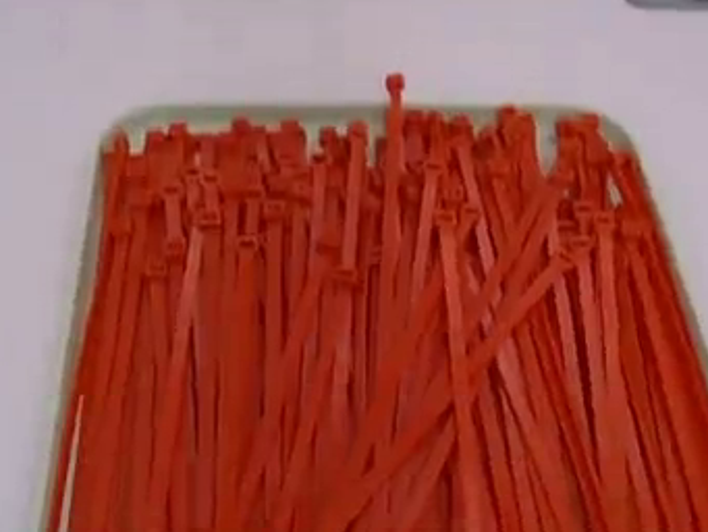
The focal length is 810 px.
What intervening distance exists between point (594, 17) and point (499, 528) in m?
0.34

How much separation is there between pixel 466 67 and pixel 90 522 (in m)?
0.31

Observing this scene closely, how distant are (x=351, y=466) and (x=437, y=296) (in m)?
0.08

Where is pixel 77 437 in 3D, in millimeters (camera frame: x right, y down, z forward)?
(-103, 64, 299)

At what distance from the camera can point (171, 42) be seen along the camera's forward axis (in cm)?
45.5

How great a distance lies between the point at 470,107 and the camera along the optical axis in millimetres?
418

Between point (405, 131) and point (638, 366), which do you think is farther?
point (405, 131)

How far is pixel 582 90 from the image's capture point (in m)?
0.45

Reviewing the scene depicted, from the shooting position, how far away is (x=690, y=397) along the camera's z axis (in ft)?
1.05

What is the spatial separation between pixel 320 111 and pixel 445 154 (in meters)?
0.07

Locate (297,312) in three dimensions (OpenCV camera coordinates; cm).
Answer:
(-2.2, 1.9, 32.3)

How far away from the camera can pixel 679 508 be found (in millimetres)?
288

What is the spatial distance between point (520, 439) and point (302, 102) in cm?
20.5

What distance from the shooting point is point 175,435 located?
29.4 cm

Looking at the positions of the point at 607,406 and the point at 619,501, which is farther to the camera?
the point at 607,406

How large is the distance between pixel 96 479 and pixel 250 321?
0.272 feet

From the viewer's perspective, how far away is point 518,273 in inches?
13.34

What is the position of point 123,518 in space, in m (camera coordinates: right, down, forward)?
(-0.081, 0.088, 0.278)

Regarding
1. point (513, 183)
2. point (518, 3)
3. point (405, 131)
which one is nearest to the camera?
point (513, 183)

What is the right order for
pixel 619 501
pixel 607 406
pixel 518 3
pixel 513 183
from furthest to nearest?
pixel 518 3
pixel 513 183
pixel 607 406
pixel 619 501

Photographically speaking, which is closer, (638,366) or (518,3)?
(638,366)

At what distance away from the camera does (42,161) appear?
0.39 metres

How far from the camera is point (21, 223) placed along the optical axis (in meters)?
0.37
